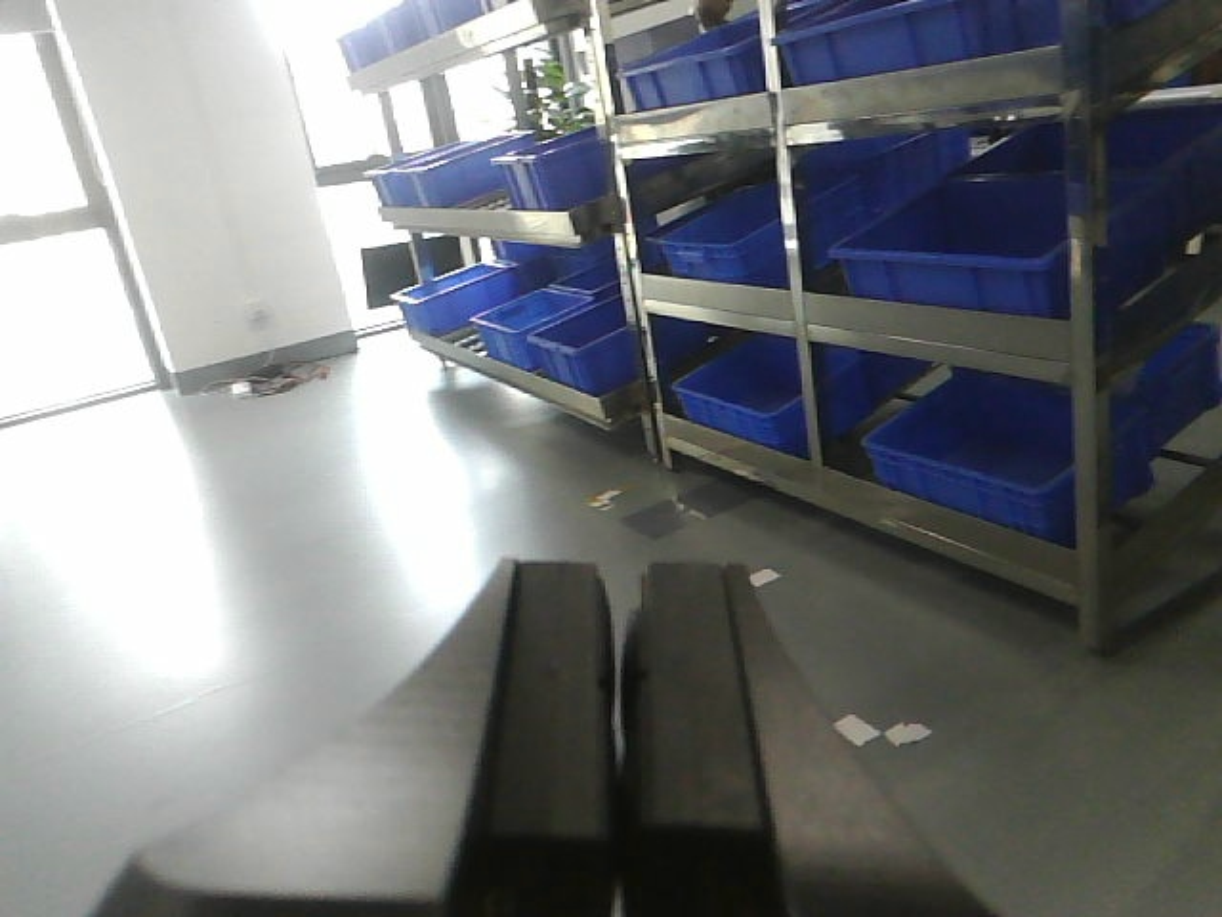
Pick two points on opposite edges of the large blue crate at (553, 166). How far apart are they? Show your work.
Physical span ≈ 20.4 cm
Edge pixels: (547, 142), (565, 208)
Span in pixels = sqrt((565 - 547)^2 + (208 - 142)^2) = 68 px
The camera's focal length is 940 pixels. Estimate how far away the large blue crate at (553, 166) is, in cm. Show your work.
Depth = focal length * physical span / span in pixels = 940 * 20.4 / 68 = 282.0 cm
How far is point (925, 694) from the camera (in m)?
1.592
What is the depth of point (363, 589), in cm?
231.3
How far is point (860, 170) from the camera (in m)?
2.258
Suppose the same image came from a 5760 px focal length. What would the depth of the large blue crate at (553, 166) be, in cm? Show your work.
Depth = focal length * physical span / span in pixels = 5760 * 20.4 / 68 = 1728.0 cm
